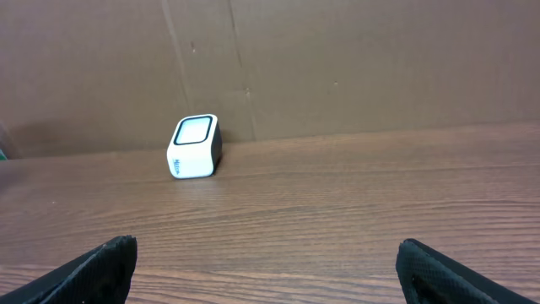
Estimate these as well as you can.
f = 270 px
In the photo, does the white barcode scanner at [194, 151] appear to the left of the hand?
Yep.
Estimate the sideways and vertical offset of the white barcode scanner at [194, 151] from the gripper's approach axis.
Go 139 millimetres left and 140 millimetres down.
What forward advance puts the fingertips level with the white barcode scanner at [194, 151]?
388 millimetres in the pointing direction.
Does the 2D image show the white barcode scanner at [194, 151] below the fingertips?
Nope.
